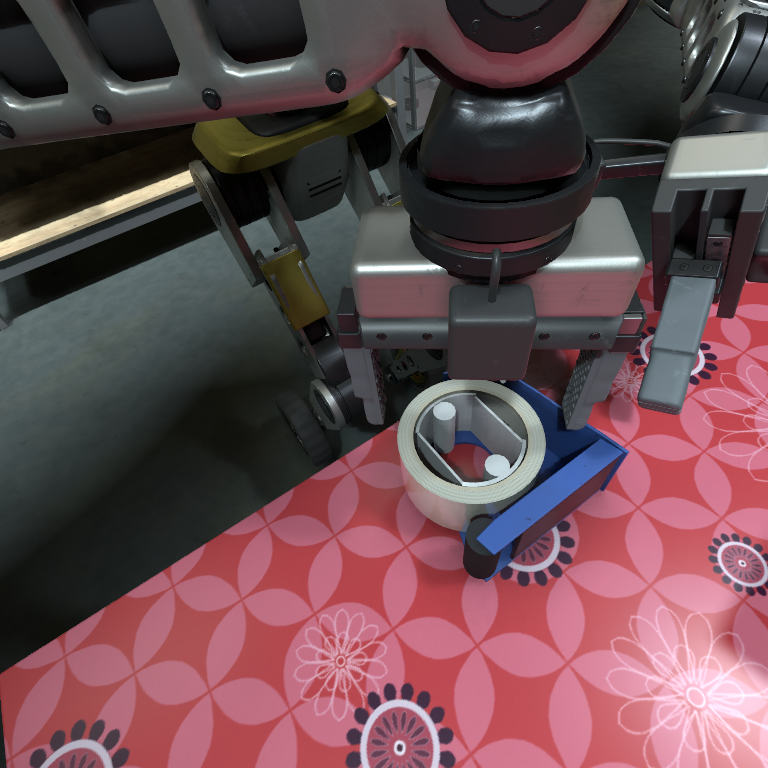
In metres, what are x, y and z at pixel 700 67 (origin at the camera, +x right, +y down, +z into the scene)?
(0.196, -0.196, 0.282)

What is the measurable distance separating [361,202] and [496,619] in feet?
2.341

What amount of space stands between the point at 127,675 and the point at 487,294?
0.315m

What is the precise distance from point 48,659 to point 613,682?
0.350m

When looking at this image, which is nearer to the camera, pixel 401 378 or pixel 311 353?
pixel 311 353

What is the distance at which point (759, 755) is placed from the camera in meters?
0.233

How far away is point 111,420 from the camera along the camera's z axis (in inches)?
54.48

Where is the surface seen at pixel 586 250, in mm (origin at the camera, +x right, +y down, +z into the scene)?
(76, -50, 170)

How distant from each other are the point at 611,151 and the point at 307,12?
241.3 centimetres

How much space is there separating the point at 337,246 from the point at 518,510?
66.80 inches

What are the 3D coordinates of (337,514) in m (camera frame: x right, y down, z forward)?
(-0.034, 0.097, 0.336)

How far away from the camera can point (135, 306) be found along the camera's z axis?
1714 mm

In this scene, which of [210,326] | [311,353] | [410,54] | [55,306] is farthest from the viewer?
[410,54]

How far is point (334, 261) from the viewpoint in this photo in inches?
69.40

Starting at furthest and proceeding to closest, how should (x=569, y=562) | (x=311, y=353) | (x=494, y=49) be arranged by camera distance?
(x=311, y=353)
(x=569, y=562)
(x=494, y=49)

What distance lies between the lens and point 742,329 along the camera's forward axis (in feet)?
1.329

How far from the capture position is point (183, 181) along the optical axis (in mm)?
1769

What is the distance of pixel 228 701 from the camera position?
0.889ft

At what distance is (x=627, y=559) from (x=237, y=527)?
271 millimetres

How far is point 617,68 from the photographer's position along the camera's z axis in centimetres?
262.2

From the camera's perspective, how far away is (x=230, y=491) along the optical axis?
1.195 meters

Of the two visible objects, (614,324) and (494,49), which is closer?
(494,49)

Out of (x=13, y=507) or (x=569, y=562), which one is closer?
(x=569, y=562)
